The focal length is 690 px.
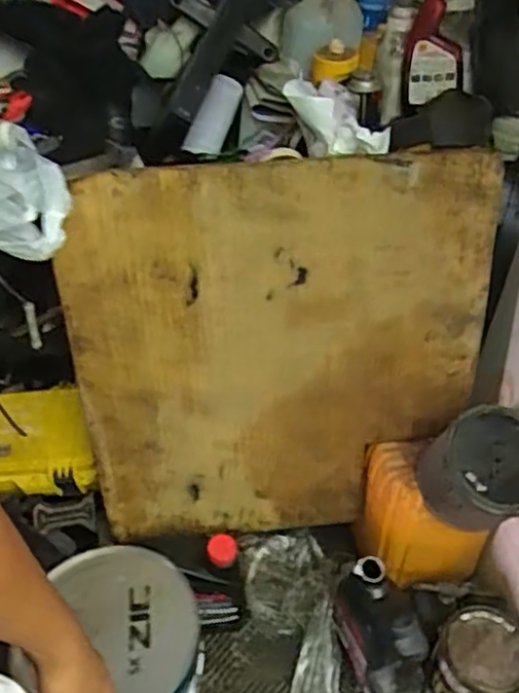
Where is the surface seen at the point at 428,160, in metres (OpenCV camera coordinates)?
(0.253, -0.279, 1.026)

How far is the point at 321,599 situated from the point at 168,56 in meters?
1.07

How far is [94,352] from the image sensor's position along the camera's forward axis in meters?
1.17

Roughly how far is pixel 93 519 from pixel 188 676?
17.11 inches

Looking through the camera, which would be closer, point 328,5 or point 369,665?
point 328,5

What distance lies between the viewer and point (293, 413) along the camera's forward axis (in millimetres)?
1252

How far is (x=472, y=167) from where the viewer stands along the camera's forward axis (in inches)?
40.77

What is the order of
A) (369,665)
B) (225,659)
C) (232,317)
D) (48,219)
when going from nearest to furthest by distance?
1. (48,219)
2. (232,317)
3. (369,665)
4. (225,659)

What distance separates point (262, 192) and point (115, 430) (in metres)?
0.51

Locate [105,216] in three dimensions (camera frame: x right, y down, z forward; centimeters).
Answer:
(-22.9, -19.4, 102.9)

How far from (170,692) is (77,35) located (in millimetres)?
1038

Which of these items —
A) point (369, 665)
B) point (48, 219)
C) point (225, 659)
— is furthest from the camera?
point (225, 659)

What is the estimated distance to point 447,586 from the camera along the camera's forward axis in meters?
1.32

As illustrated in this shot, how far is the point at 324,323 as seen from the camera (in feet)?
3.85

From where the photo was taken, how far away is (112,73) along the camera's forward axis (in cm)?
112.1

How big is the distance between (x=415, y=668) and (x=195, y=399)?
2.026 feet

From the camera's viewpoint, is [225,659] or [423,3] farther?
[225,659]

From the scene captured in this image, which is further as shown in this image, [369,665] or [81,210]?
[369,665]

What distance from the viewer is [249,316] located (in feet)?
3.80

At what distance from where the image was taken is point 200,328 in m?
1.16

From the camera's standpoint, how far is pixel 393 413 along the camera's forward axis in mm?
1263

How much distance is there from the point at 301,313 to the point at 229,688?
78.3cm

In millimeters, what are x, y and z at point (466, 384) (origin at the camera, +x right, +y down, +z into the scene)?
(373, 67, 1247)
